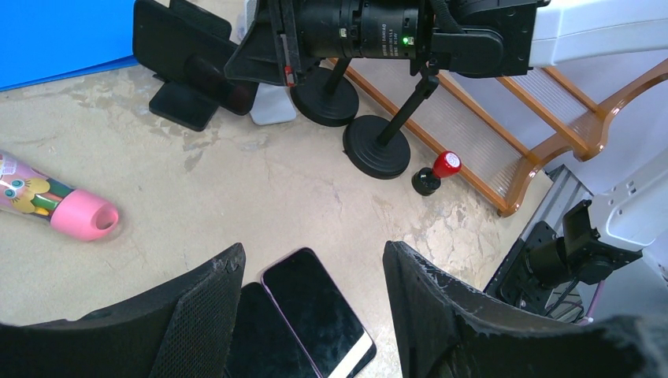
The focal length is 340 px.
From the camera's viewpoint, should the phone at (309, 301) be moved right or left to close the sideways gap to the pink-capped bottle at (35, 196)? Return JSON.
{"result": "left"}
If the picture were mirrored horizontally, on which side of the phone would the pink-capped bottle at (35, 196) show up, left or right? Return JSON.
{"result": "right"}
